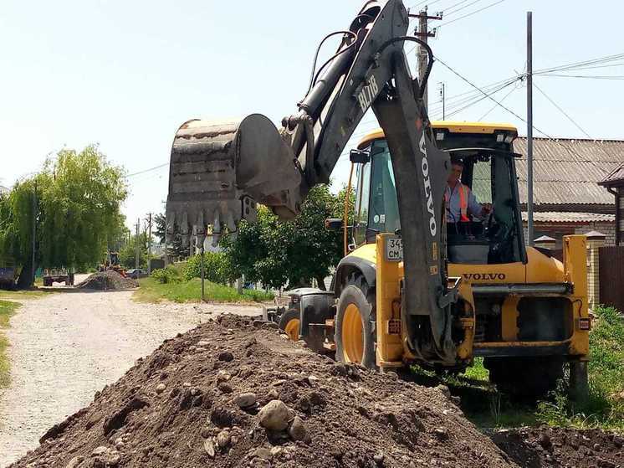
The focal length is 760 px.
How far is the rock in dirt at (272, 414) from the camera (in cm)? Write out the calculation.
Edges: (258, 416), (291, 416)
True size ≈ 18.0 cm
Size in the image = 291 - 258 = 33 px
Distance from the camera = focal length · true size / size in the image = 760 · 18.0 / 33 = 414.5 cm
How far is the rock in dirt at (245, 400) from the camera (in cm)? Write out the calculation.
Edges: (233, 399), (257, 399)
True size ≈ 13.5 cm
Size in the image = 257 - 233 = 24 px
Distance from the camera = focal length · true size / size in the image = 760 · 13.5 / 24 = 427.5 cm
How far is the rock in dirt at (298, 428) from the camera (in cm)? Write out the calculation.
Edges: (297, 416), (297, 440)
True size ≈ 13.3 cm
Size in the image = 440 - 416 = 24 px
Distance from the camera = focal length · true size / size in the image = 760 · 13.3 / 24 = 421.2 cm
